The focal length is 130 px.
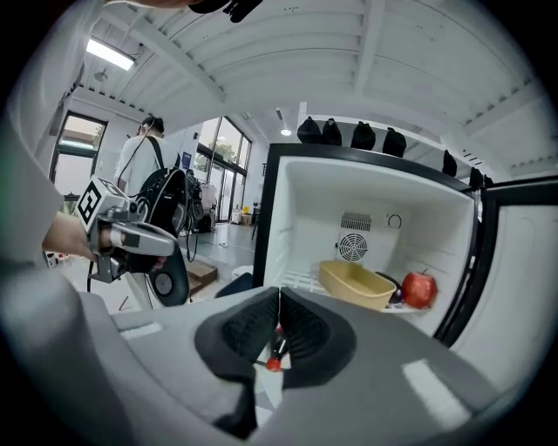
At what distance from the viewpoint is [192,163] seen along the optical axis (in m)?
3.27

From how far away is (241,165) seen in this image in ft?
19.13

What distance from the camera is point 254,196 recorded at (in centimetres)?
619.1

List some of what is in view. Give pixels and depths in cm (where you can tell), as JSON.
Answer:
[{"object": "shallow yellow container", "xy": [357, 285], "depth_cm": 28.4}, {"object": "red apple", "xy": [418, 288]}]

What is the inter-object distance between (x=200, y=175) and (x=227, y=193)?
4.931 feet

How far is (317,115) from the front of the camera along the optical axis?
0.78 m

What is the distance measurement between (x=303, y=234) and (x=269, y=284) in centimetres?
21.3

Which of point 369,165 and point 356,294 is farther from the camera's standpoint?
point 356,294

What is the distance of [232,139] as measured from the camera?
486.4 centimetres

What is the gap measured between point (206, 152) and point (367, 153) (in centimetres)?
501.9

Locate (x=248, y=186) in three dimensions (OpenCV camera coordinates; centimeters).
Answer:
(-148.6, -168.9, 617.5)

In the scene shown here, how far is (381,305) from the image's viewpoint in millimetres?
179

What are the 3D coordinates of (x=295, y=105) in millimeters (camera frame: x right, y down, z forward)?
(226, -1688, 1545)

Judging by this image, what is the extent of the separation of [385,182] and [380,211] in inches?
7.51

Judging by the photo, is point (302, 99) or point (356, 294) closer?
point (356, 294)

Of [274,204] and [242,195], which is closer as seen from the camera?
[274,204]

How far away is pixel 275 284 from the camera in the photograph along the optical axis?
0.23 m

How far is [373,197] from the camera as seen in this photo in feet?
0.92
